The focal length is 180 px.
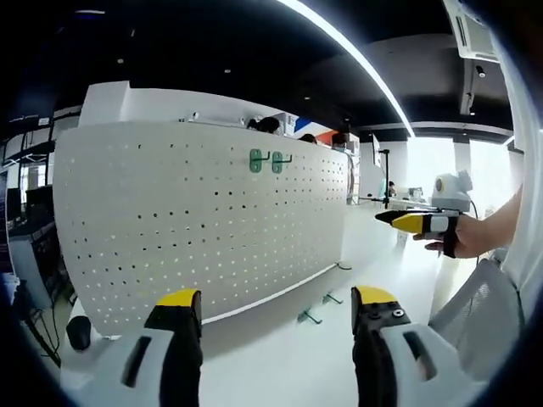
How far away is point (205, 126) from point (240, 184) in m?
0.117

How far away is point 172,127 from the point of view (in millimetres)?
220

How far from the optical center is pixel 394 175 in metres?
4.533

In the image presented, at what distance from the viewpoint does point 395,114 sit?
3322 millimetres

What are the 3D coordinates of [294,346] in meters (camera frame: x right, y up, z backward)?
(0.036, -0.246, -0.246)

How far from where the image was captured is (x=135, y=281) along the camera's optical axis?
0.205m

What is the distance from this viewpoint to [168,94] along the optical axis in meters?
2.002

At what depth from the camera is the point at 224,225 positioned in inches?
11.82

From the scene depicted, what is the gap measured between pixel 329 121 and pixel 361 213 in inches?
133.93

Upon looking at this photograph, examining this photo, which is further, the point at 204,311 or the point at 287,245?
the point at 287,245

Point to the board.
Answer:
[265,159]

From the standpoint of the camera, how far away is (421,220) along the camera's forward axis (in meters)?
0.181

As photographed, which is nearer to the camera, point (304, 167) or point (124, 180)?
point (124, 180)

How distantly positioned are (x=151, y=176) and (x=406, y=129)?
6074 millimetres

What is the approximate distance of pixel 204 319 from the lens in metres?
0.291

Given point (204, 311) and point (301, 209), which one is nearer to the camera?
point (204, 311)

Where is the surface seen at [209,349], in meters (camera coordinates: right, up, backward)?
(-0.113, -0.248, -0.223)

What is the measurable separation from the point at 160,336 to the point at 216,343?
280mm
